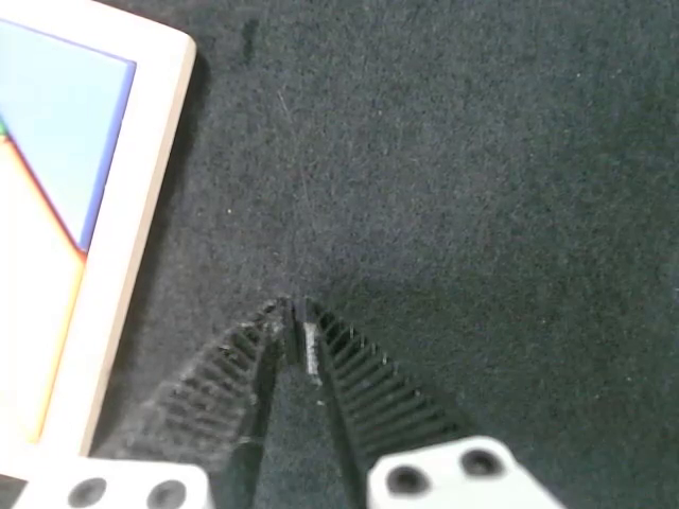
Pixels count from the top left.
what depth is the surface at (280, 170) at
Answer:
Roughly 13.3 centimeters.
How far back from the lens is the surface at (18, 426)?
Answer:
Roughly 13.4 centimeters.
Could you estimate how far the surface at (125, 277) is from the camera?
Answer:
Roughly 13.2 centimeters.
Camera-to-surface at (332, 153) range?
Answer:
Roughly 13.4 centimeters.
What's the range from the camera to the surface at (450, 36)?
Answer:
Roughly 13.3 centimeters.
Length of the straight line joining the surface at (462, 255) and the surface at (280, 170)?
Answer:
Roughly 5.7 centimeters.
